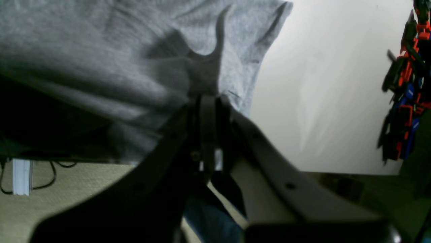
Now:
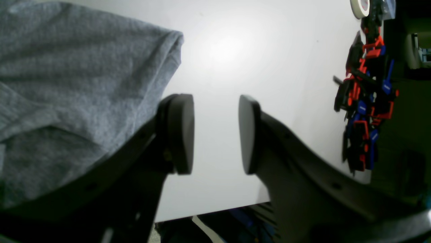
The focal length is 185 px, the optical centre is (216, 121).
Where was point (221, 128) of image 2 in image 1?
[263, 89]
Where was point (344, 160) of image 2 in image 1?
[379, 147]
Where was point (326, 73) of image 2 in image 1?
[380, 47]
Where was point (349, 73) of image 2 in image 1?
[404, 50]
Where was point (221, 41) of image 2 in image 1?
out of view
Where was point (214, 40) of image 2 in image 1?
out of view
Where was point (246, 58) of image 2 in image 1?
[299, 15]
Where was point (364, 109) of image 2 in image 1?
[412, 94]
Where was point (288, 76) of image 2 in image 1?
[339, 43]
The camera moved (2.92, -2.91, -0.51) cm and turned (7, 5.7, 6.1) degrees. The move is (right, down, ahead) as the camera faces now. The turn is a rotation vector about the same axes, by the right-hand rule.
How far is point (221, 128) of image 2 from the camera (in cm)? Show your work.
Match in image 1: (263, 89)
Lens distortion: small
Without the rotation = (263, 89) rotated by (-7, -5.7, -6.1) degrees = (241, 109)
Shift in x = 241 - 221 = 20 px
Pixels from centre = 241 - 216 = 25 px
Depth = (focal length × move right - pixels from centre × move ahead) / shift = (185 × 2.92 - 25 × (-0.51)) / 20 = (540.2 - (-12.75)) / 20 = 552.95 / 20 = 27.6 cm
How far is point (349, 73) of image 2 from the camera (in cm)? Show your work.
Match in image 1: (404, 50)
Lens distortion: small
Without the rotation = (404, 50) rotated by (-7, -5.7, -6.1) degrees = (357, 64)
Shift in y = 64 - 73 = -9 px, too small to triangulate
Depth ≈ 55.8 cm
